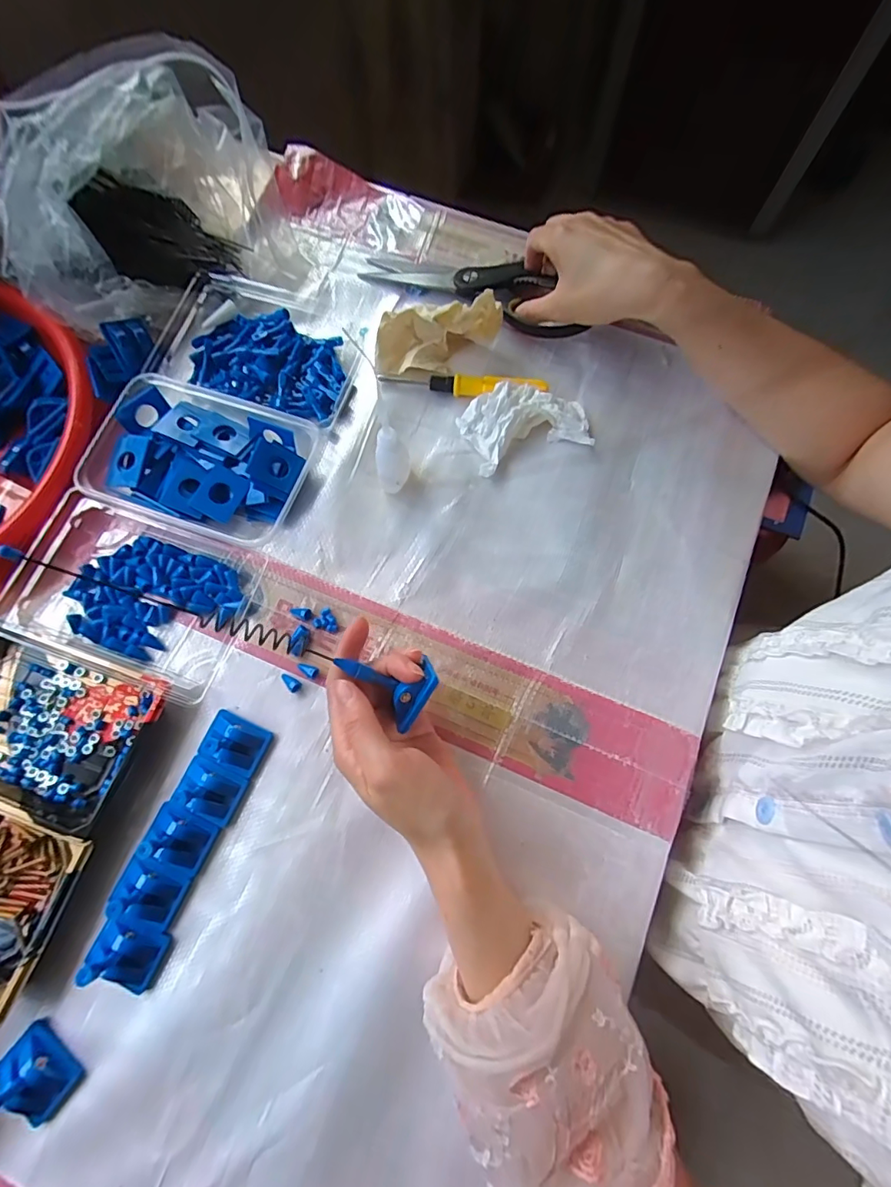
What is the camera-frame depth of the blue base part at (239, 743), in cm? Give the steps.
Opposite edges: (207, 730), (264, 758)
Real size across the line of sight: about 4.5 cm
Apparent size = sqrt((264 - 207)^2 + (758 - 730)^2) = 64 px
Focal length: about 500 px
Depth = focal length * real size / apparent size = 500 * 4.5 / 64 = 35.2 cm
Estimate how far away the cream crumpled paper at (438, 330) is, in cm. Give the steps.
Opposite edges: (375, 349), (502, 326)
Real size across the line of sight: about 10.8 cm
Apparent size = sqrt((502 - 375)^2 + (349 - 326)^2) = 129 px
Depth = focal length * real size / apparent size = 500 * 10.8 / 129 = 41.9 cm
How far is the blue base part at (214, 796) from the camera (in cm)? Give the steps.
Opposite edges: (182, 776), (240, 805)
Real size across the line of sight: about 4.4 cm
Apparent size = sqrt((240 - 182)^2 + (805 - 776)^2) = 65 px
Depth = focal length * real size / apparent size = 500 * 4.4 / 65 = 33.8 cm
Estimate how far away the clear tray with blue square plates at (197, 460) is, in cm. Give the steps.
Opposite edges: (101, 427), (297, 495)
Real size across the line of sight: about 16.8 cm
Apparent size = sqrt((297 - 101)^2 + (495 - 427)^2) = 207 px
Depth = focal length * real size / apparent size = 500 * 16.8 / 207 = 40.6 cm
